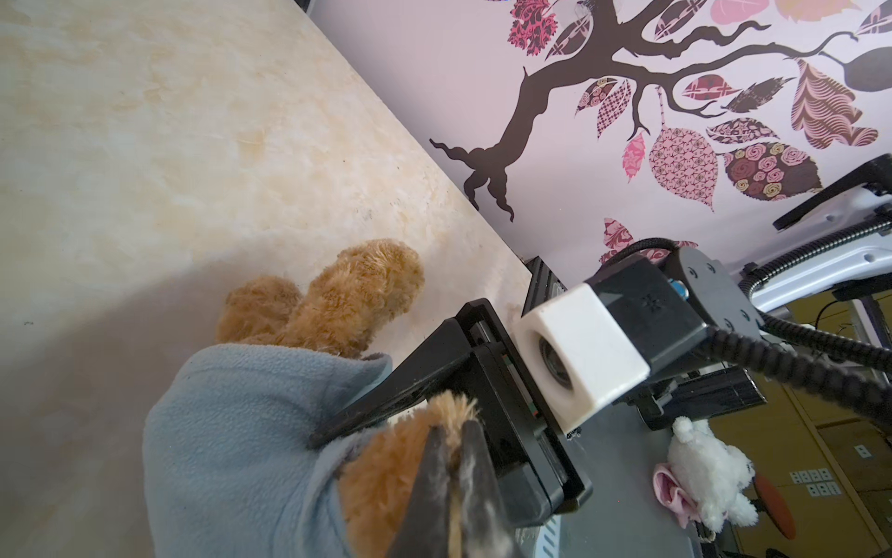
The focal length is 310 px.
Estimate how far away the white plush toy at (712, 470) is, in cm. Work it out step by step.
True span ~ 22.0 cm
Edges: (681, 417), (746, 526)
Apparent span = sqrt((746 - 681)**2 + (526 - 417)**2) = 127 px
Depth = focal length * true span / apparent span = 310 * 22.0 / 127 = 53.7 cm
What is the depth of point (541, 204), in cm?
68.7
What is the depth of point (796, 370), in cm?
9.4
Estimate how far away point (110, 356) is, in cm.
20.7
